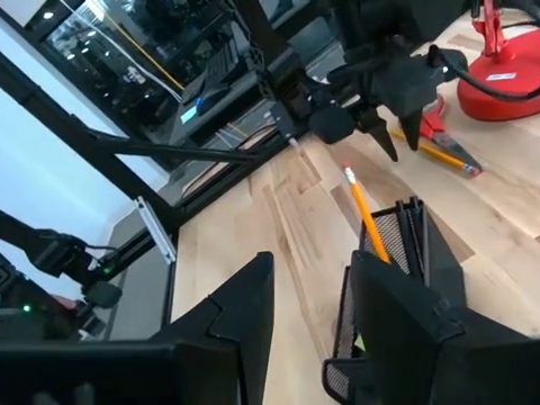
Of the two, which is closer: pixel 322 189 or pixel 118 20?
pixel 322 189

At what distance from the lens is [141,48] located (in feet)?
11.208

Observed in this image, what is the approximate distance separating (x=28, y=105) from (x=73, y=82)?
128.62 inches

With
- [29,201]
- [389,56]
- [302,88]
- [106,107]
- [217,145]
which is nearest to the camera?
[389,56]

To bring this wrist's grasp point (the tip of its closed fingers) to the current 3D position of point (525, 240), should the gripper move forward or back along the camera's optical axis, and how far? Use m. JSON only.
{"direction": "forward", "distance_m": 0.208}

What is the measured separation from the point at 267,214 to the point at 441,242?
354 millimetres

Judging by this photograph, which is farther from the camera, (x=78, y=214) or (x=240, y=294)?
(x=78, y=214)

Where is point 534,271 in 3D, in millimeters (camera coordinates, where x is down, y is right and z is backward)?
(58, 221, -294)

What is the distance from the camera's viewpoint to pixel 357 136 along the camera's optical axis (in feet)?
2.000

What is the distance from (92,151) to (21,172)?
288.7cm

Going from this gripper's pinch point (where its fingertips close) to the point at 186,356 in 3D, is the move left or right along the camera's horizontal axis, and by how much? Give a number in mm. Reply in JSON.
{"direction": "left", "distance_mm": 22}

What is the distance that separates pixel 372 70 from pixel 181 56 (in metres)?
3.474

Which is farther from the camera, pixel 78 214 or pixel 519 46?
pixel 78 214

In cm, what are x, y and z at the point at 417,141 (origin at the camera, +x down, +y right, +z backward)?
(-8.0, 19.3, -46.9)

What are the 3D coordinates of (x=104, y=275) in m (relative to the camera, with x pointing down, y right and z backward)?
(0.167, -0.381, -0.850)

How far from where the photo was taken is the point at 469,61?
55.6 centimetres

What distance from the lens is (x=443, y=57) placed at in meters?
0.369

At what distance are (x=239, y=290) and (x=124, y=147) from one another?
27.41 inches

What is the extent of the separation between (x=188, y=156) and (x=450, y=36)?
1.771 ft

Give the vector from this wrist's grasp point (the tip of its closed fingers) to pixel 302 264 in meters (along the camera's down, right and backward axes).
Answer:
(0.063, 0.028, -0.370)

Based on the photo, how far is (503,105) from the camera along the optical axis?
41.8 centimetres

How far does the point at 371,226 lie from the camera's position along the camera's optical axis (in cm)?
30.4

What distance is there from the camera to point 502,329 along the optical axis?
0.202 ft

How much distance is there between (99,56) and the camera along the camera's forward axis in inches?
132.94

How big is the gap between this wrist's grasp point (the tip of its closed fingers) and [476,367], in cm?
6.1

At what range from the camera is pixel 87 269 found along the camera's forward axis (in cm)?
84.0

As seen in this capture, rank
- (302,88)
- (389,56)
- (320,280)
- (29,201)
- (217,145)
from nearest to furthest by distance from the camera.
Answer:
1. (389,56)
2. (320,280)
3. (302,88)
4. (217,145)
5. (29,201)
